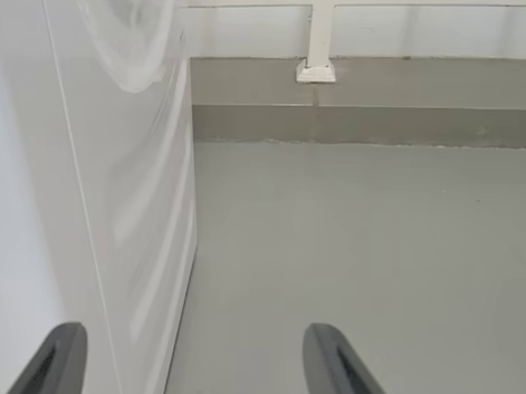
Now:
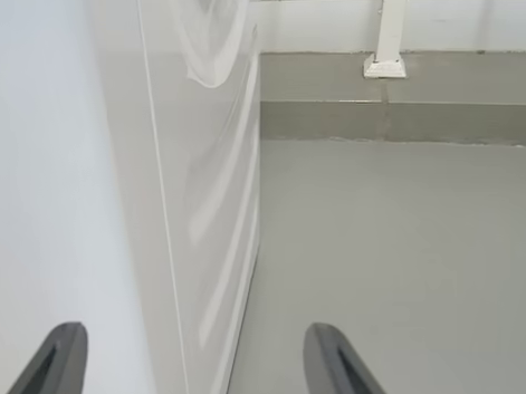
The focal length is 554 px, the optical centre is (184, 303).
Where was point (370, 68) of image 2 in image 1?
[302, 73]
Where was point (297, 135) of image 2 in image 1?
[232, 137]
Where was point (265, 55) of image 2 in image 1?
[197, 60]
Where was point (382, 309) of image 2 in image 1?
[313, 303]
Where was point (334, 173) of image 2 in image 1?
[270, 174]
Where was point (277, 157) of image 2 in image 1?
[212, 159]
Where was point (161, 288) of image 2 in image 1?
[85, 284]
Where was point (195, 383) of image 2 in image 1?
[128, 377]
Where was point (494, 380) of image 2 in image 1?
[415, 366]
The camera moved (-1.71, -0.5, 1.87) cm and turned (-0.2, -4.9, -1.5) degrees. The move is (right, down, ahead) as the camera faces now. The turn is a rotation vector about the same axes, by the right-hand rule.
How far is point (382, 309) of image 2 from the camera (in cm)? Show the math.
Same point in image 1: (313, 303)
Lens distortion: small
With the camera's turn undone = (313, 303) rotated by (0.2, 4.9, 1.5) degrees = (364, 305)
Parallax in x = 364 - 382 = -18 px
Pixels from centre = 364 - 184 = 180 px
Depth = (focal length * move right - pixels from centre * move ahead) / parallax = (554 * (-1.71) - 180 * 1.87) / (-18) = (-947.34 - 336.6) / (-18) = -1283.94 / (-18) = 71.3 cm
